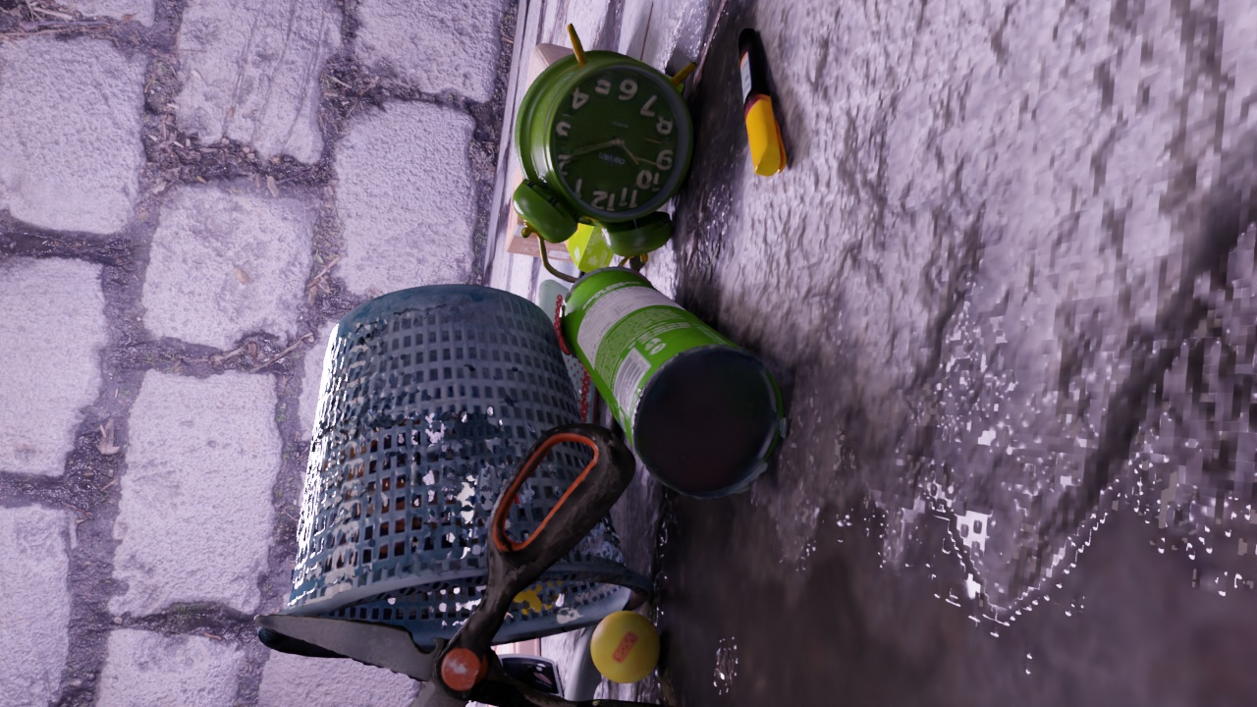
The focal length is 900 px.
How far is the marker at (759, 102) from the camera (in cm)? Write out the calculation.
Edge pixels: (744, 29), (774, 175)
Physical size across the line of sight ≈ 7.7 cm
Apparent size = sqrt((774 - 744)^2 + (175 - 29)^2) = 149 px
Distance from the camera = focal length * physical size / apparent size = 900 * 7.7 / 149 = 46.5 cm
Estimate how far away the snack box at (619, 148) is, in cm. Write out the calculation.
Edge pixels: (597, 50), (586, 272)
Physical size across the line of sight ≈ 17.2 cm
Apparent size = sqrt((597 - 586)^2 + (272 - 50)^2) = 222 px
Distance from the camera = focal length * physical size / apparent size = 900 * 17.2 / 222 = 69.7 cm
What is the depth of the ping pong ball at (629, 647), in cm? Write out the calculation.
Edge pixels: (625, 610), (625, 683)
Physical size across the line of sight ≈ 4.2 cm
Apparent size = 683 - 610 = 73 px
Distance from the camera = focal length * physical size / apparent size = 900 * 4.2 / 73 = 51.8 cm
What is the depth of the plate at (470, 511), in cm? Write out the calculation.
Edge pixels: (479, 404), (479, 598)
Physical size across the line of sight ≈ 17.0 cm
Apparent size = 598 - 404 = 194 px
Distance from the camera = focal length * physical size / apparent size = 900 * 17.0 / 194 = 78.9 cm
